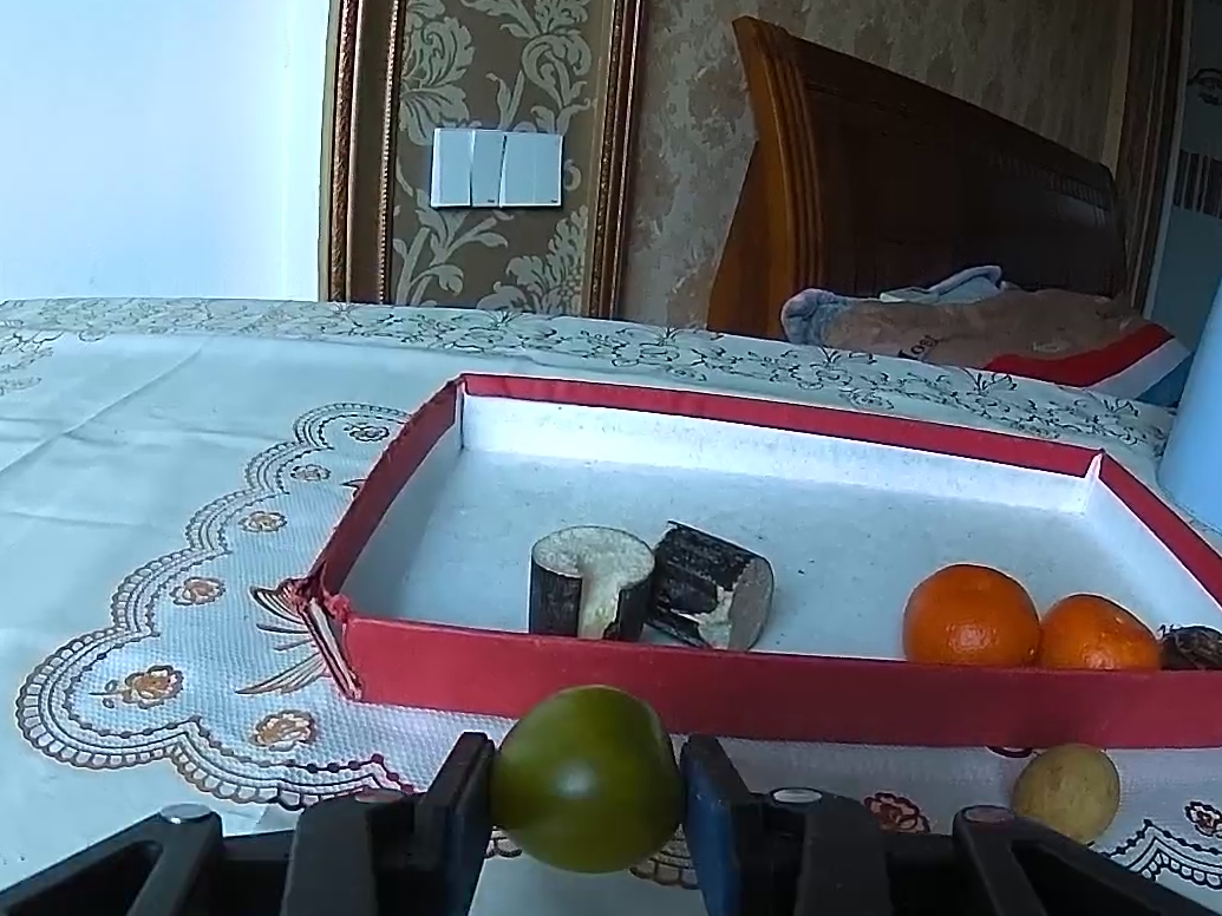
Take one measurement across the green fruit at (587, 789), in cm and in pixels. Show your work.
True size: about 3.1 cm
Endpoints: (587, 686), (587, 871)
Apparent size = 871 - 686 = 185 px
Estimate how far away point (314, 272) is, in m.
0.868
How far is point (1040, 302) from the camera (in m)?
1.515
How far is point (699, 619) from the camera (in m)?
0.253
